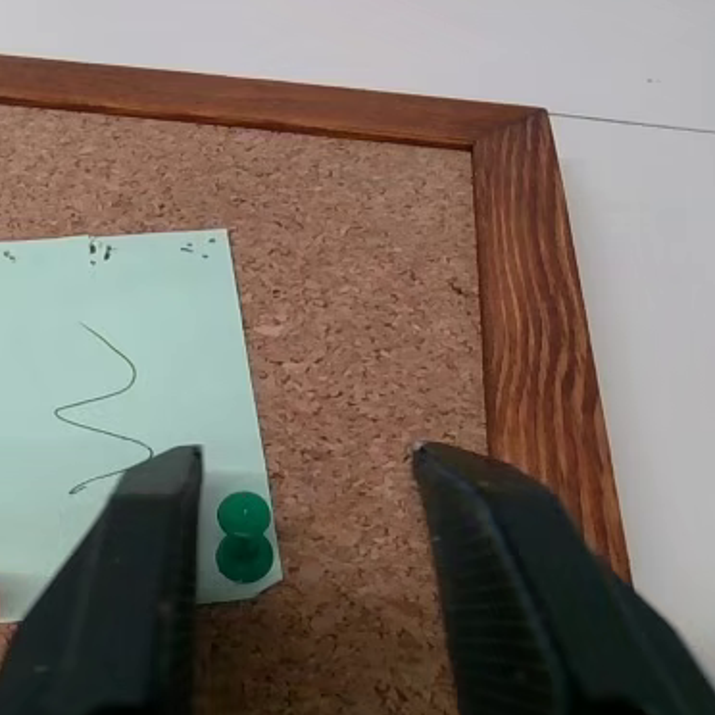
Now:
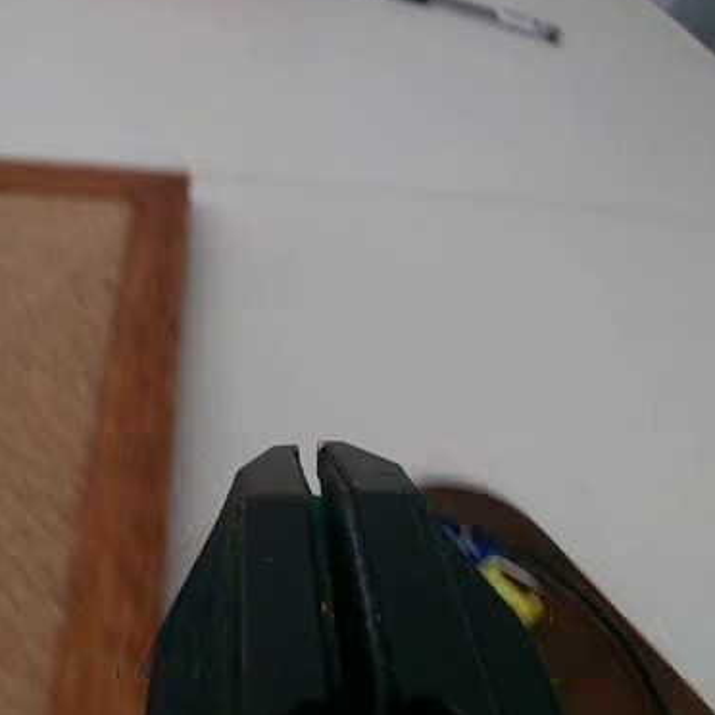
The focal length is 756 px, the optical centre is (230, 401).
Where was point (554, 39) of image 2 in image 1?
out of view
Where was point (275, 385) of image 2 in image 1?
out of view
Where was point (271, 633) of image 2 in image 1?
on the gripper
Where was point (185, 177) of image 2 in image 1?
[541, 113]
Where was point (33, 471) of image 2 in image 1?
[402, 651]
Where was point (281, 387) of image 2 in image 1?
out of view
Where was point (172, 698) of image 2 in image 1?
on the gripper
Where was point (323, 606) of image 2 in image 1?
on the gripper
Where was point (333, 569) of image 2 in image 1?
on the gripper
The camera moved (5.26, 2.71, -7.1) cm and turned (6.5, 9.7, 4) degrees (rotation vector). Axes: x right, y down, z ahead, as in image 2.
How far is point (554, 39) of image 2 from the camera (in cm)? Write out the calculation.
Same point in image 1: out of view, so can't triangulate
Estimated depth ≈ 44.2 cm
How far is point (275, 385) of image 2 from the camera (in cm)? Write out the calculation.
Same point in image 1: out of view, so can't triangulate
Estimated depth ≈ 20.9 cm
